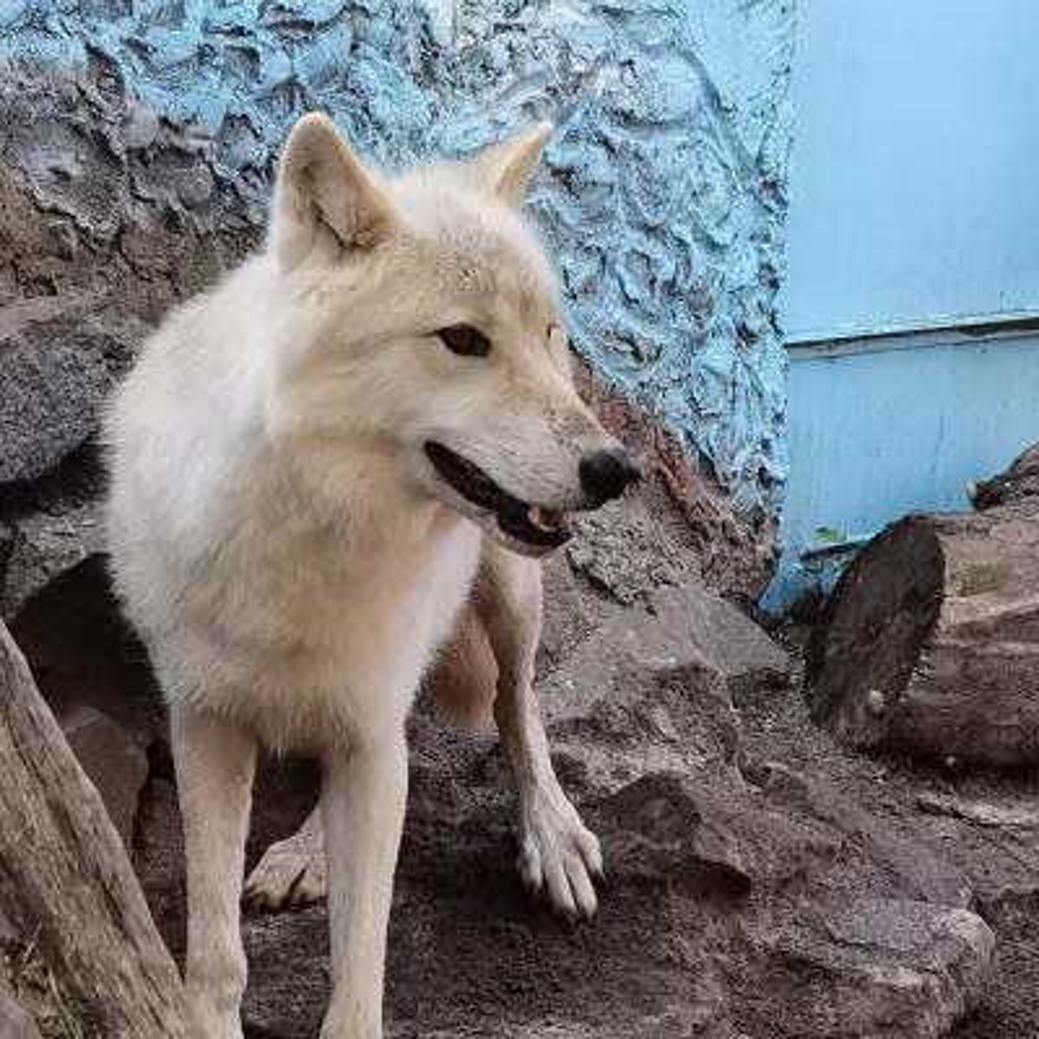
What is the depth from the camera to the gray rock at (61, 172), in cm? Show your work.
Edge pixels: (90, 131), (91, 238)
Actual span parallel to the image plane ≈ 24.5 cm
Apparent span = √((91 − 90)² + (238 − 131)²) = 107 px
Focal length ≈ 1990 px
Distance from the camera = focal length × actual span / apparent span = 1990 × 24.5 / 107 = 455.7 cm
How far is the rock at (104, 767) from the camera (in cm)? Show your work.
Edge pixels: (60, 715), (133, 845)
Actual span parallel to the image plane ≈ 30.4 cm
Apparent span = √((133 − 60)² + (845 − 715)²) = 149 px
Distance from the camera = focal length × actual span / apparent span = 1990 × 30.4 / 149 = 406.0 cm
